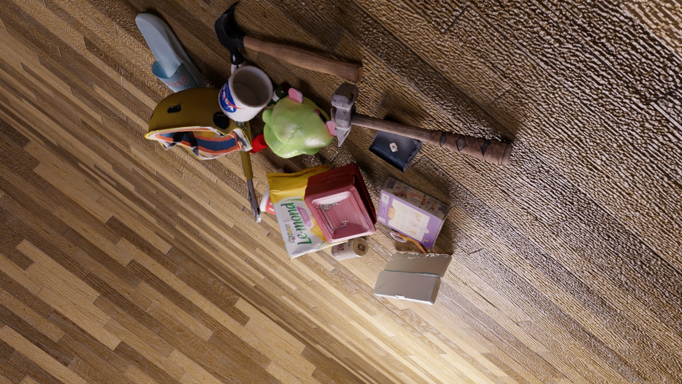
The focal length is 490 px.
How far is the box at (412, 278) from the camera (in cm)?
121.0
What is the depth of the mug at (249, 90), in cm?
103.1
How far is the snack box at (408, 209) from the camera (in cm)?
108.3
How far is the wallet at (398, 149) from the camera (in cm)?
93.2
